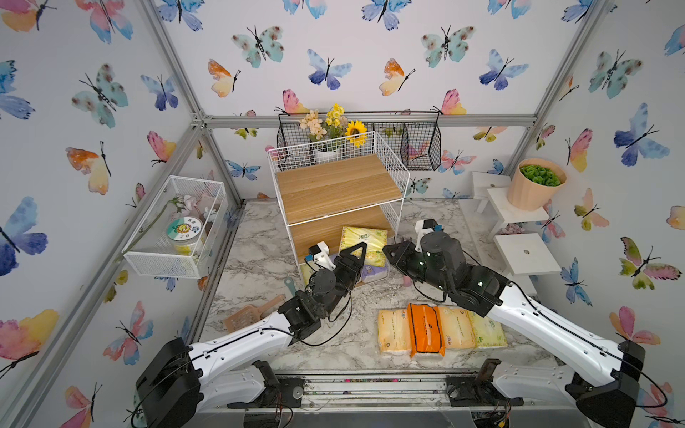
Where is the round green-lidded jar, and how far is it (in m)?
(184, 232), 0.661 m
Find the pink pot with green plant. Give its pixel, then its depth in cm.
(534, 183), 79.1 cm
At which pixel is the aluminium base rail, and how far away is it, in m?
(428, 394), 0.759 m
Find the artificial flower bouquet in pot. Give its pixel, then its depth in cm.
(328, 131), 86.6 cm
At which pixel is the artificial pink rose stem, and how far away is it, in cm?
(203, 205), 80.0 cm
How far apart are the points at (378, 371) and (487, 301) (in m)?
0.486
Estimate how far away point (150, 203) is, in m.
0.670
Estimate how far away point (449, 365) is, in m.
0.801
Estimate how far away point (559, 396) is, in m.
0.485
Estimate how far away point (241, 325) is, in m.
0.874
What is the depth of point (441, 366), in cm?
80.1
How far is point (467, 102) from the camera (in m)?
0.931
